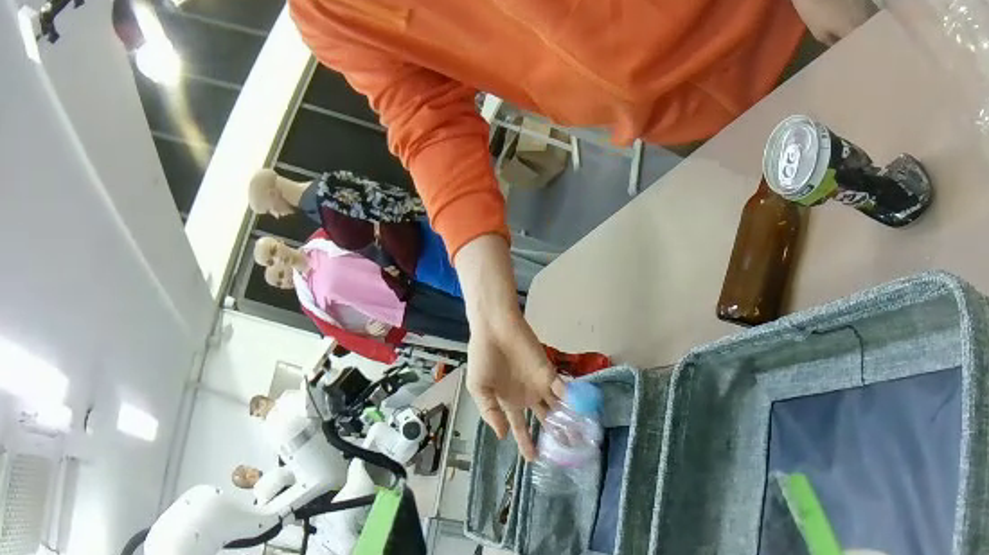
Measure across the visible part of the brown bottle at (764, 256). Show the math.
Physical span ≈ 5.4 cm
Opposite edges: (734, 248), (791, 263)
Apparent span = √((791 − 734)² + (263 − 248)²) = 59 px
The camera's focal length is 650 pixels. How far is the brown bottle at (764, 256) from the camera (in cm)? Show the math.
Distance = focal length × physical span ÷ apparent span = 650 × 5.4 ÷ 59 = 59.5 cm
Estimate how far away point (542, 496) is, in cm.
79.7
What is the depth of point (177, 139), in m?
4.762
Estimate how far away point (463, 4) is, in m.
0.680
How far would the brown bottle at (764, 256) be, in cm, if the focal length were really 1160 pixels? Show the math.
Distance = focal length × physical span ÷ apparent span = 1160 × 5.4 ÷ 59 = 106.2 cm
